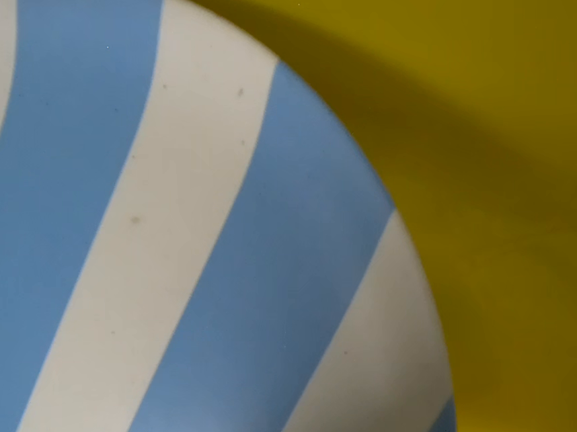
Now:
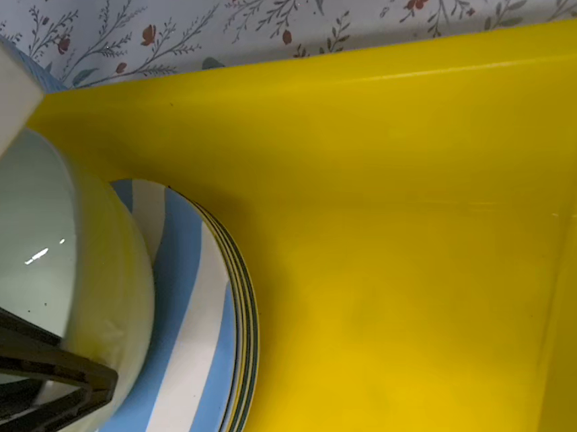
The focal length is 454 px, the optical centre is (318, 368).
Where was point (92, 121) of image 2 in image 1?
out of view
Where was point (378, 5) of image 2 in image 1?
out of view
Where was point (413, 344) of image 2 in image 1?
out of view
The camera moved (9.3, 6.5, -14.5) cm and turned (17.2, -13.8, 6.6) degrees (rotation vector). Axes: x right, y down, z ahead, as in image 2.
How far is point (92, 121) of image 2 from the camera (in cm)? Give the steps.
Match in image 1: out of view, so can't triangulate
Estimated depth ~ 22.2 cm
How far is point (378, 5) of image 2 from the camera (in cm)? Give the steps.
Match in image 1: out of view, so can't triangulate
Estimated depth ~ 26.5 cm
